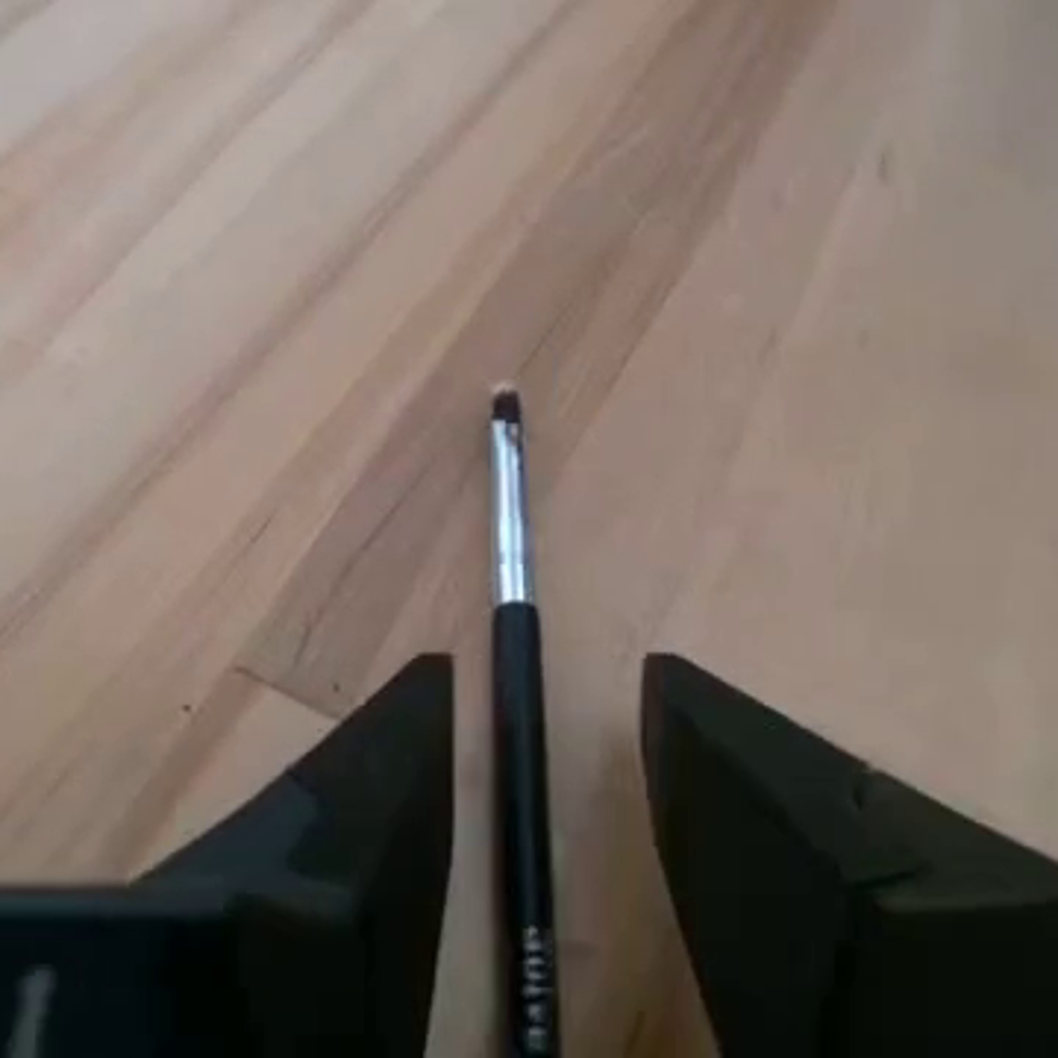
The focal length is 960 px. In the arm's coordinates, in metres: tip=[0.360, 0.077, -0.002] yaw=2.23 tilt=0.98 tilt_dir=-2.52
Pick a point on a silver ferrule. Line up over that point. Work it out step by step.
Silver ferrule: at (506, 436)
Going straight down, the gripper lands at: (547, 724)
Error right in the picture ≈ -0.004 m
Error up in the picture ≈ 0.044 m
Picture right, in the arm's axes = (cos(yaw), sin(yaw)) = (cos(2.23), sin(2.23)) = (-0.612, 0.790)
Picture up, in the arm's axes = (-sin(yaw), cos(yaw)) = (-0.790, -0.612)
Move = error right × picture right + error up × picture up = -0.004 × (-0.612, 0.790) + 0.044 × (-0.790, -0.612) = (-0.032, -0.030) m
New position = tip + move = (0.360, 0.077) + (-0.032, -0.030) = (0.328, 0.047) m
Distance to move = √((-0.032)² + (-0.030)²) = 0.044 m
Lined up before moving (within 0.02 m)? 0.044 ≥ 0.02, so no
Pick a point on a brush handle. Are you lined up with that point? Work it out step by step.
Brush handle: at (527, 897)
Going straight down, the gripper lands at: (547, 724)
Error right in the picture ≈ -0.003 m
Error up in the picture ≈ -0.020 m
Picture right, in the arm's axes = (cos(yaw), sin(yaw)) = (cos(2.23), sin(2.23)) = (-0.612, 0.790)
Picture up, in the arm's axes = (-sin(yaw), cos(yaw)) = (-0.790, -0.612)
Move = error right × picture right + error up × picture up = -0.003 × (-0.612, 0.790) + (-0.020) × (-0.790, -0.612) = (0.018, 0.010) m
New position = tip + move = (0.360, 0.077) + (0.018, 0.010) = (0.378, 0.087) m
Distance to move = √(0.018² + 0.010²) = 0.021 m
Lined up (within 0.02 m)? 0.021 ≥ 0.02, so no
